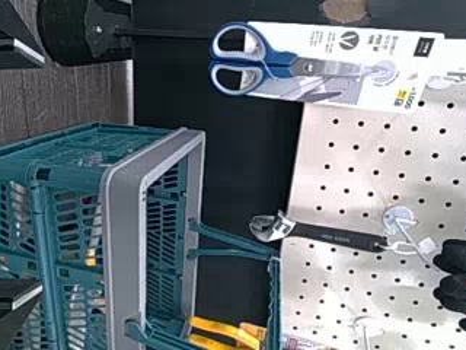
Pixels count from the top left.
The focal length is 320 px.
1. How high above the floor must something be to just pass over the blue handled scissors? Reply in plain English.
Its top is 30.1 centimeters up.
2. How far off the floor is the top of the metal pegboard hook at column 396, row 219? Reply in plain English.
It reaches 42.6 centimeters.
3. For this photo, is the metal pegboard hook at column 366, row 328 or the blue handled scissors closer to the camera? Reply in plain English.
That's the blue handled scissors.
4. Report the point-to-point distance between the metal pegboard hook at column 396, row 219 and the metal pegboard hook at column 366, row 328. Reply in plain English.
About 17.6 centimeters apart.
